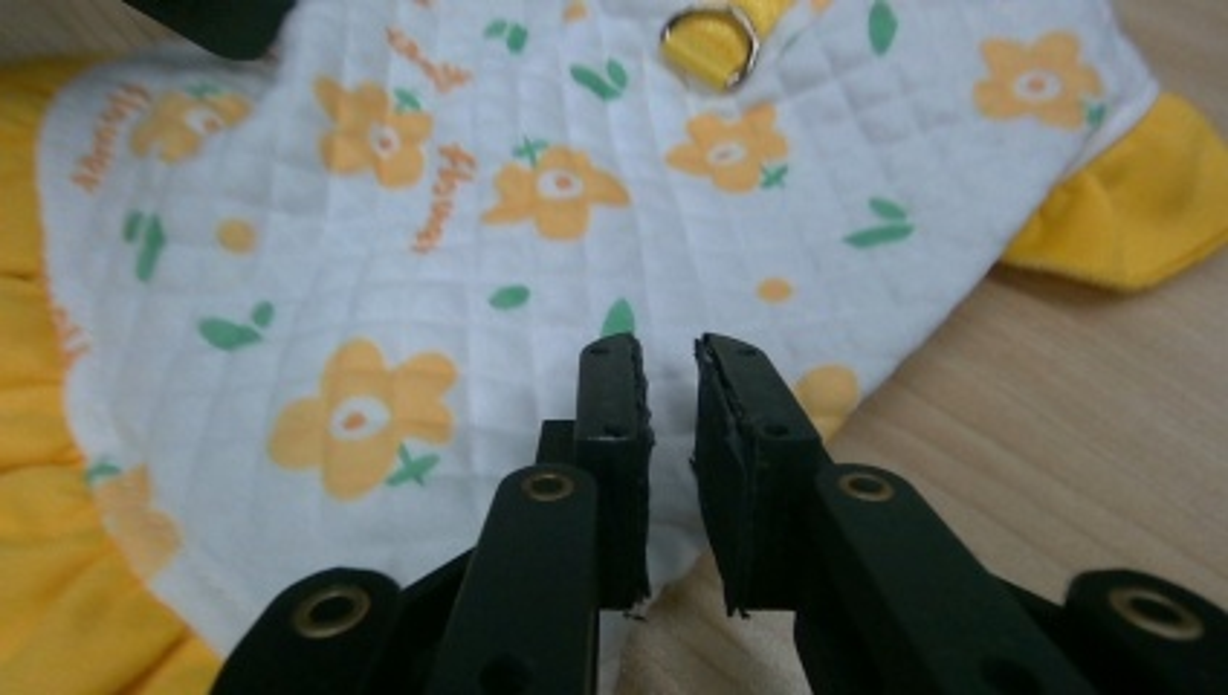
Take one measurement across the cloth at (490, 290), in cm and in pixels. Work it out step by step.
True size ~ 17.6 cm
Opposite edges: (73, 357), (1034, 204)
Apparent size = sqrt((1034 - 73)**2 + (357 - 204)**2) = 973 px
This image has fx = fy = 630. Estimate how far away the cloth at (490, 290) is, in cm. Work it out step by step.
Depth = focal length * true size / apparent size = 630 * 17.6 / 973 = 11.4 cm
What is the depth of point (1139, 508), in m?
0.11
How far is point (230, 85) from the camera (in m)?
0.14
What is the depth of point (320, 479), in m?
0.09
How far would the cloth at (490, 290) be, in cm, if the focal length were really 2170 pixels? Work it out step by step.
Depth = focal length * true size / apparent size = 2170 * 17.6 / 973 = 39.3 cm
